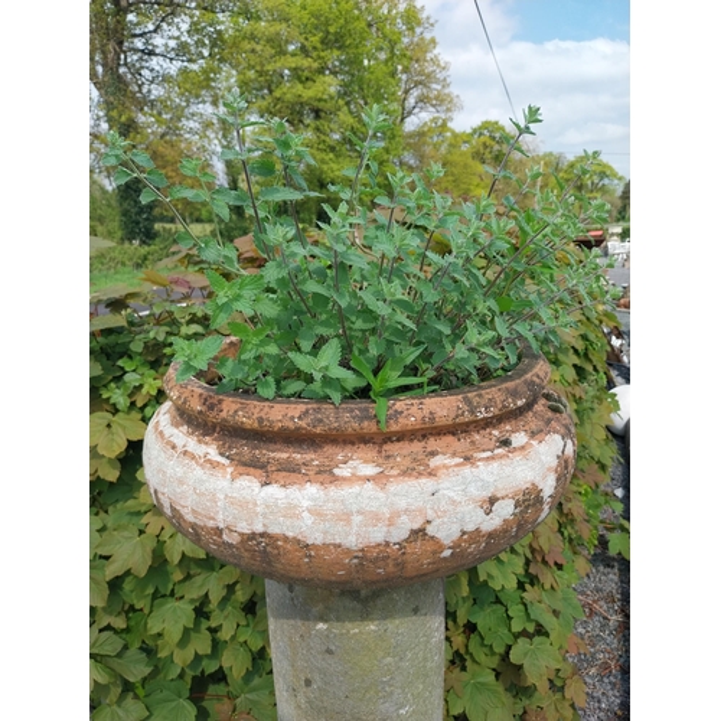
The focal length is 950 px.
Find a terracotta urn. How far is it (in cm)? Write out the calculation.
Position in the image: (361, 479)
Opposite edges: (150, 488), (571, 467)
Size in the image = √((571 − 150)² + (488 − 467)²) = 422 px
Physical size ≈ 49.0 cm
Distance from the camera = focal length × physical size ÷ size in the image = 950 × 49.0 ÷ 422 = 110.3 cm
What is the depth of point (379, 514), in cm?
106.6
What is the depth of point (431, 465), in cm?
108.9
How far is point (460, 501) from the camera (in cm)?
108.9
